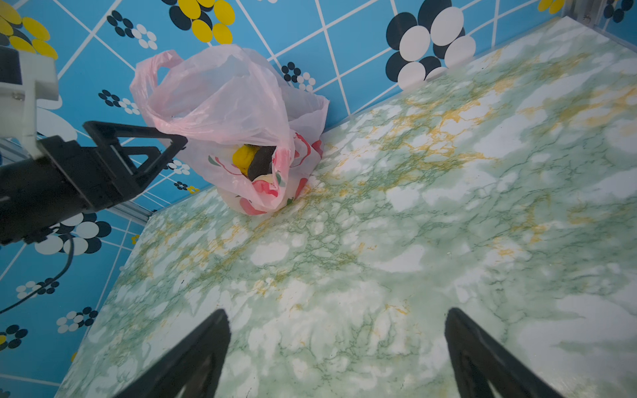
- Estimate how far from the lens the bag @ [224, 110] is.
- ~27 cm
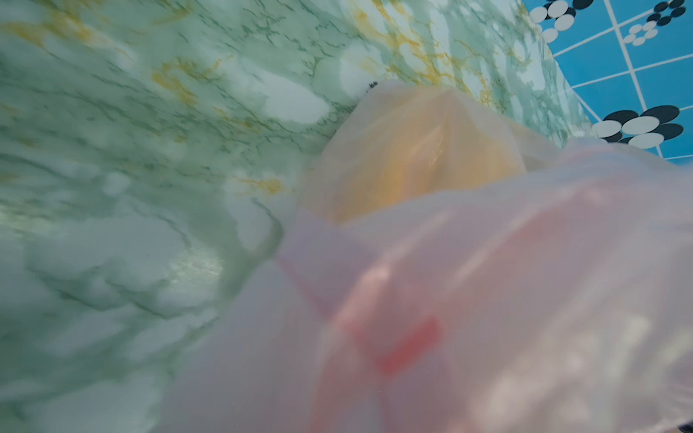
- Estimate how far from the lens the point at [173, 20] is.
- ~13 cm
